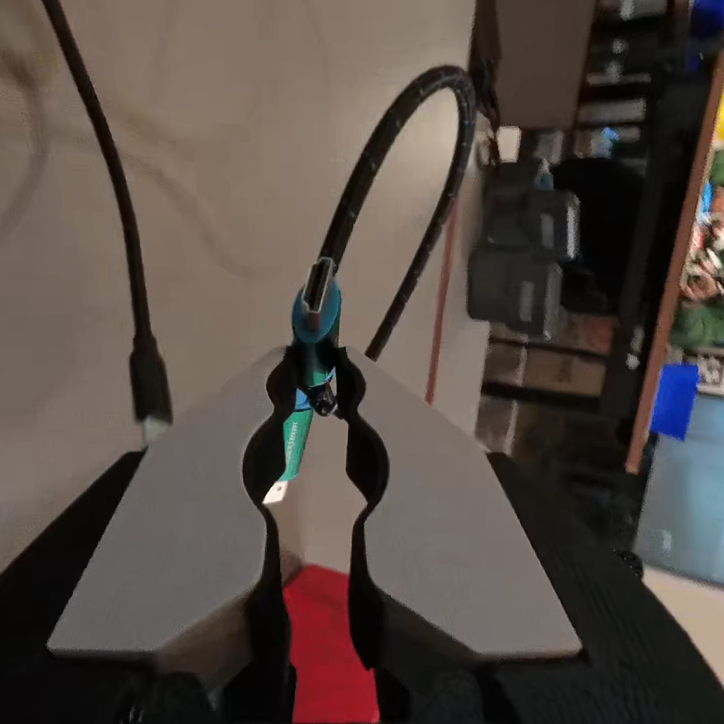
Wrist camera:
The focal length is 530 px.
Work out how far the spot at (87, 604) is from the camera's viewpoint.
It's about 65 mm away.
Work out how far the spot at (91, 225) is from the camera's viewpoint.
It's about 196 mm away.
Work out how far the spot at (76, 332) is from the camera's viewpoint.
It's about 196 mm away.
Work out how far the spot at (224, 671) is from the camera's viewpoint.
It's about 67 mm away.
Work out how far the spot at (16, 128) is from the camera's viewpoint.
It's about 169 mm away.
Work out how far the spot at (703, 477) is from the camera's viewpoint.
It's about 3550 mm away.
